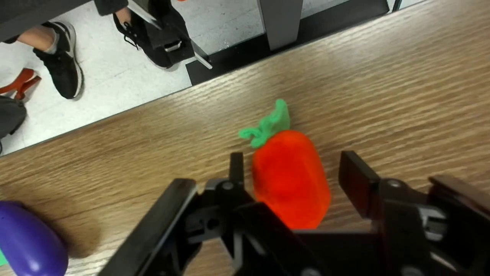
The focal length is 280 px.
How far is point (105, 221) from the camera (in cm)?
21.8
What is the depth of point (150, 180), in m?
0.21
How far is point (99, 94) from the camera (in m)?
0.96
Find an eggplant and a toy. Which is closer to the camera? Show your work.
Eggplant: at (30, 242), depth ≈ 19.5 cm
Toy: at (292, 183), depth ≈ 14.4 cm
Compare the depths: 14.4 < 19.5
Closer: toy
